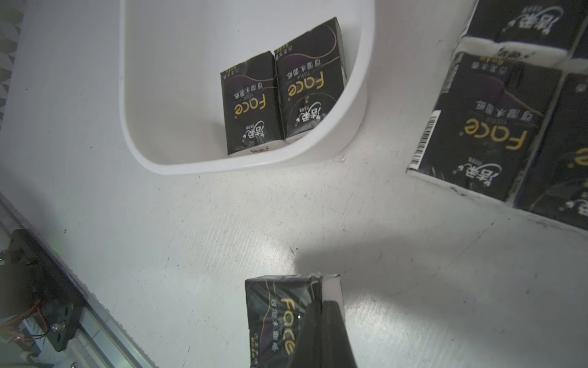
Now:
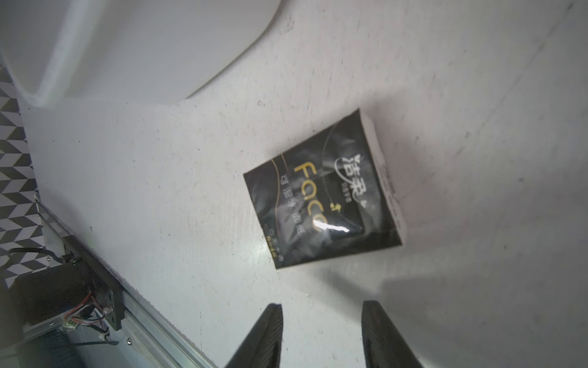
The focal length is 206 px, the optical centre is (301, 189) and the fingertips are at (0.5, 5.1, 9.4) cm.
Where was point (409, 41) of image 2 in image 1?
[415, 204]
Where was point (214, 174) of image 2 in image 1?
[248, 231]
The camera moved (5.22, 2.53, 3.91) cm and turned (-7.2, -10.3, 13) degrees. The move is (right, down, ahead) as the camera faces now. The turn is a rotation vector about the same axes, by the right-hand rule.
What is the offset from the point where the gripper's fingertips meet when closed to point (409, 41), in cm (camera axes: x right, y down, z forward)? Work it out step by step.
Match in image 1: (415, 204)
Lens distortion: small, but non-square pixels can throw off triangulation
Estimated depth: about 7.6 cm
Right of the camera: about 3.9 cm
Down from the camera: about -5.1 cm
From the fingertips = (right, down, depth) - fingertips = (3.9, -5.1, 7.6) - (0.5, 5.1, 9.4) = (3.4, -10.2, -1.8) cm
Is that point where the fingertips would close? no
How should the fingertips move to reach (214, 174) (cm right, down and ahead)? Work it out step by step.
Match in image 1: (248, 231)
Lens distortion: small
With the camera's turn undone = (248, 231) rotated by (7.2, 10.3, -13) degrees = (294, 210)
Shift in x = 294 - 214 = 80 px
Pixels from centre = 294 - 301 = -7 px
Depth = (focal length * move right - pixels from centre * move ahead) / shift = (206 * 5.22 - (-7) * 3.91) / 80 = (1075.32 - (-27.37)) / 80 = 1102.69 / 80 = 13.8 cm
Right of the camera = (x - centre x) * depth / focal length = (214 - 301) * 13.8 / 206 = -5.8 cm
Down from the camera = (y - centre y) * depth / focal length = (174 - 189) * 13.8 / 206 = -1.0 cm
From the fingertips = (right, down, depth) - fingertips = (-5.8, -1.0, 13.8) - (0.5, 5.1, 9.4) = (-6.3, -6.1, 4.4) cm
Is that point where the fingertips would close? no
